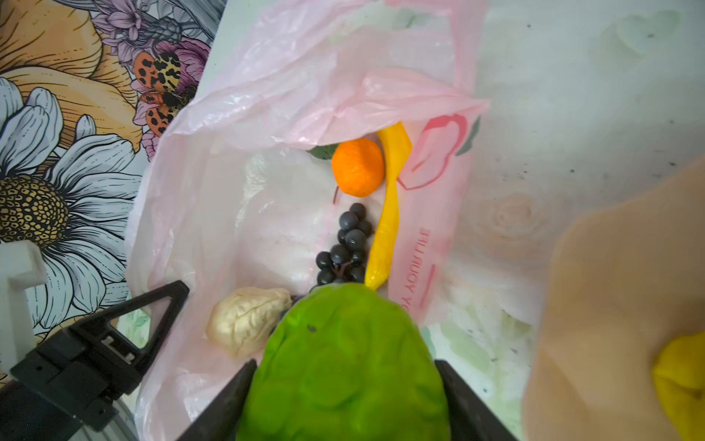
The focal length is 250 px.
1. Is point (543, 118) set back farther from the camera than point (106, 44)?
no
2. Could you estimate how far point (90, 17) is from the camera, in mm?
386
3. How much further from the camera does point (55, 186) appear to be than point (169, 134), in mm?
213
